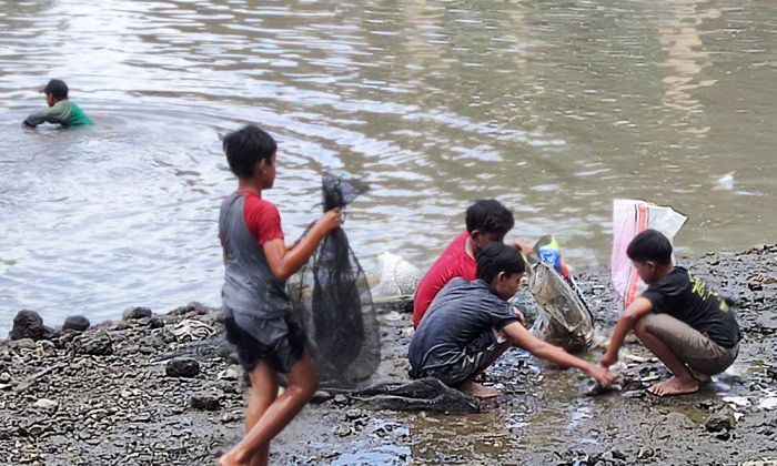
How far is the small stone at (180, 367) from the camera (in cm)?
1217.2
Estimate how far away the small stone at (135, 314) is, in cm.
1563.3
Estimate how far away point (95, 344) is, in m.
13.297
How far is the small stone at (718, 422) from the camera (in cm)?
1022.7
